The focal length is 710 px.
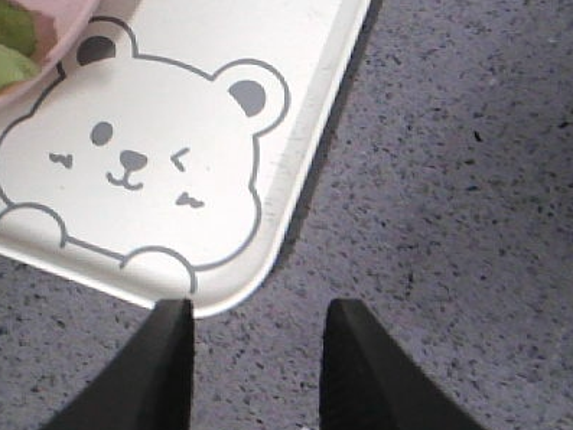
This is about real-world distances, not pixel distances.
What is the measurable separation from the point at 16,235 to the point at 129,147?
2.17 inches

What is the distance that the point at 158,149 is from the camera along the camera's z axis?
0.929 ft

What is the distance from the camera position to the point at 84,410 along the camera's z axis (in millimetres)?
82

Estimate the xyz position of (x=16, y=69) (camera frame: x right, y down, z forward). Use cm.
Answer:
(-9.5, -5.1, 24.6)

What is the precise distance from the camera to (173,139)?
284mm

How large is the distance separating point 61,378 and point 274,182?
0.351 ft

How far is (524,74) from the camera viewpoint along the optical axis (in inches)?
11.18

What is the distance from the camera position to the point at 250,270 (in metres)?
0.267

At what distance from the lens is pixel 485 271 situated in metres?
0.265

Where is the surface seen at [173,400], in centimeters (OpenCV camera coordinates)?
(-1.5, 2.4, 9.6)

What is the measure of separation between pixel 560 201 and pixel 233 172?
123 mm

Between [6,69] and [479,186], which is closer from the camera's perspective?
[6,69]

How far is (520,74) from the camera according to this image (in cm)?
28.4

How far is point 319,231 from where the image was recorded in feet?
0.893

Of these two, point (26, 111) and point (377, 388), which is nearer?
point (377, 388)

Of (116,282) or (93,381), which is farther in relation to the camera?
(116,282)

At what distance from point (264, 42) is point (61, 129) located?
0.091 metres

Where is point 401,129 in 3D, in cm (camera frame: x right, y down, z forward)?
(4.5, -3.4, 28.1)

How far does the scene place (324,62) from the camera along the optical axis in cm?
28.8

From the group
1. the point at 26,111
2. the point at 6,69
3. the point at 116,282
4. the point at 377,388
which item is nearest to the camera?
the point at 377,388

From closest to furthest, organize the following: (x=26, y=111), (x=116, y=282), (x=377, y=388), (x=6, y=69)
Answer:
1. (x=377, y=388)
2. (x=6, y=69)
3. (x=116, y=282)
4. (x=26, y=111)

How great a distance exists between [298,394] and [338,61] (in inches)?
5.02

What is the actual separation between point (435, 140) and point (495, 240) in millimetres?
44
